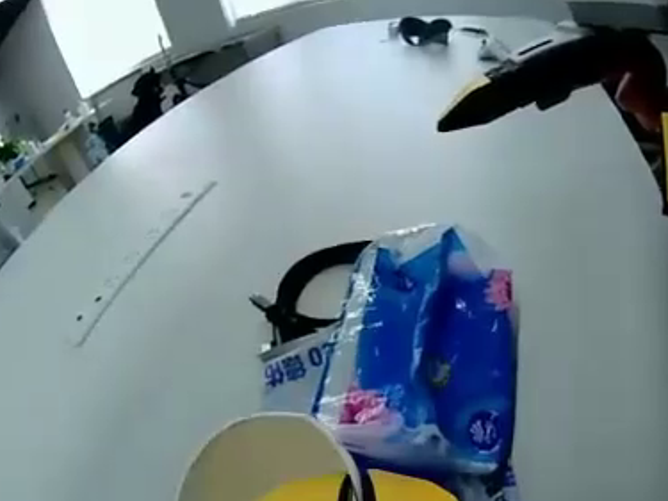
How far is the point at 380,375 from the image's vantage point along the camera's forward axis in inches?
7.79

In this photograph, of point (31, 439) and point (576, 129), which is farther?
point (576, 129)

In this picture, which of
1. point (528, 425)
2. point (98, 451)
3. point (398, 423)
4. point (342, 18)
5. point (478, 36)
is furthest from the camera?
point (342, 18)

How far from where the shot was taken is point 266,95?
2.698 ft

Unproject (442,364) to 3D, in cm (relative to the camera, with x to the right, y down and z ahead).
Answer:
(6.0, 6.1, 19.4)

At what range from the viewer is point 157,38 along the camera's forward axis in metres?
2.631

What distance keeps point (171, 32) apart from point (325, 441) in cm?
331.4

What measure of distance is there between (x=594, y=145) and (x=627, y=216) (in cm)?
15.4

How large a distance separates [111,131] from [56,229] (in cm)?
192.0

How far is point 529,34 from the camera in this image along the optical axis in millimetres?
947

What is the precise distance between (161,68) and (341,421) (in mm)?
3078

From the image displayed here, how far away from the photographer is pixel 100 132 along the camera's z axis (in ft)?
6.919

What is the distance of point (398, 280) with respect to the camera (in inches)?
9.34

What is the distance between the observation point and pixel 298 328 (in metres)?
0.259

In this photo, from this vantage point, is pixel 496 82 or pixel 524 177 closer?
pixel 496 82

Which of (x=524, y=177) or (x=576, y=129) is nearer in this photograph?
(x=524, y=177)

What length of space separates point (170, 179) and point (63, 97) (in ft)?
14.366

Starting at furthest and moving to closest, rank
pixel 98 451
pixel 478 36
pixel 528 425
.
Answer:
pixel 478 36, pixel 98 451, pixel 528 425

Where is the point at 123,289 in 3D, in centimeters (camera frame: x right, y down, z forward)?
(-24.3, 3.7, 38.7)

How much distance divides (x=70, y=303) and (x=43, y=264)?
0.750ft

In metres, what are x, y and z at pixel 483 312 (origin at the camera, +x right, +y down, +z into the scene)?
(0.091, 0.036, 0.214)

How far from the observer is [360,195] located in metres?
0.395

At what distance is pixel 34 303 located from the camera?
44.4cm
